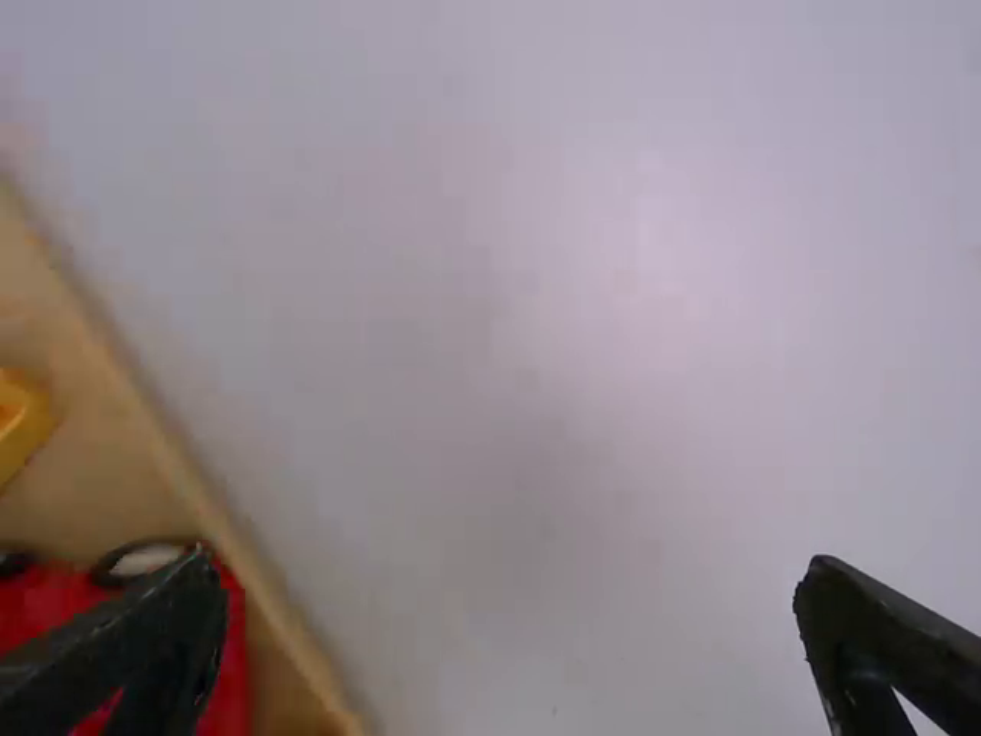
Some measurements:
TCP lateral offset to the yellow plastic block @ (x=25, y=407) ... Left 12.9 cm.
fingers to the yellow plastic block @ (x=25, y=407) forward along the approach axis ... 6.9 cm.
